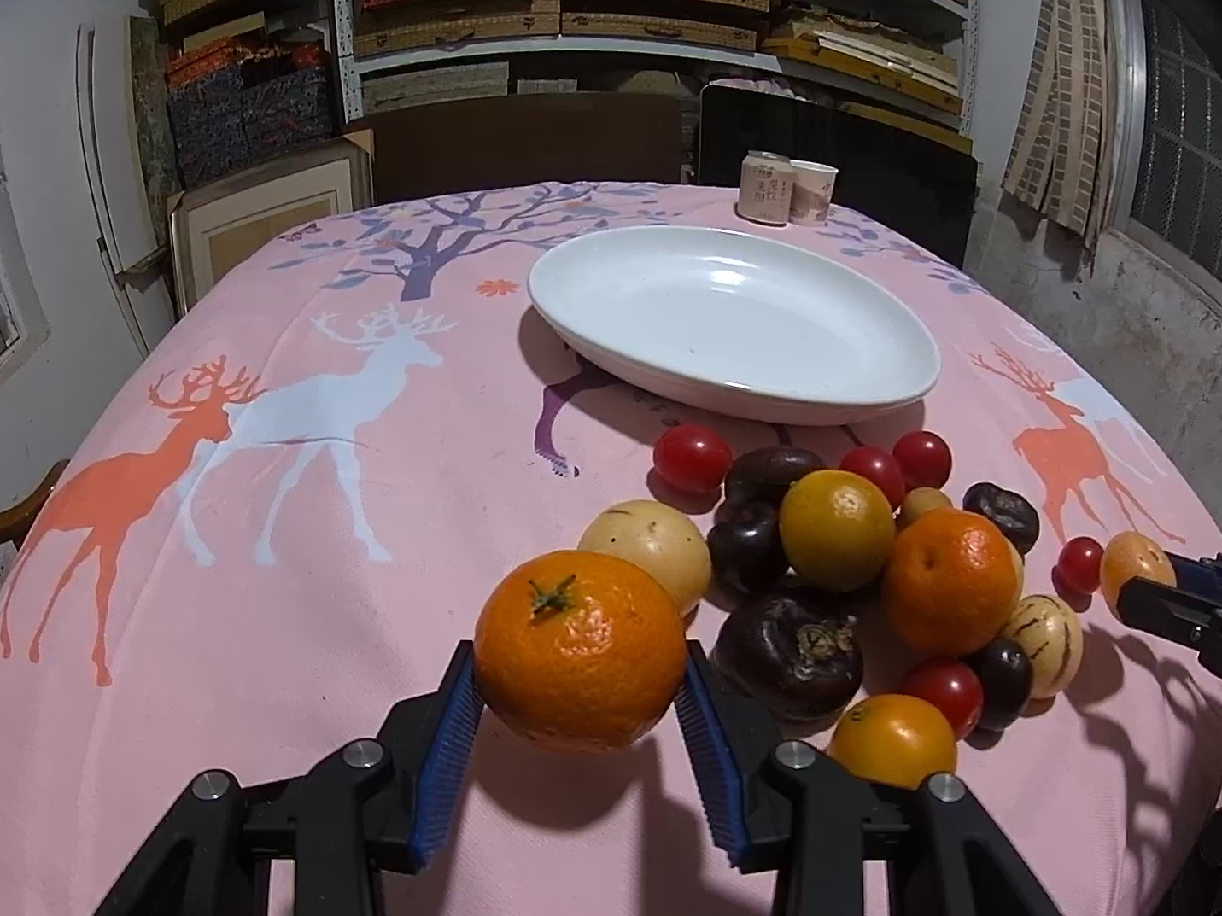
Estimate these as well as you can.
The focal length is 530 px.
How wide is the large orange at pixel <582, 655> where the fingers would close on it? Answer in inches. 1.7 in
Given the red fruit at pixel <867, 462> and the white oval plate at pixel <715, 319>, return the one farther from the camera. the white oval plate
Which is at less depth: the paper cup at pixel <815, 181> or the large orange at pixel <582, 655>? the large orange
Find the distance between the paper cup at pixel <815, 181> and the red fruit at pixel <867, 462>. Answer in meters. 0.534 m
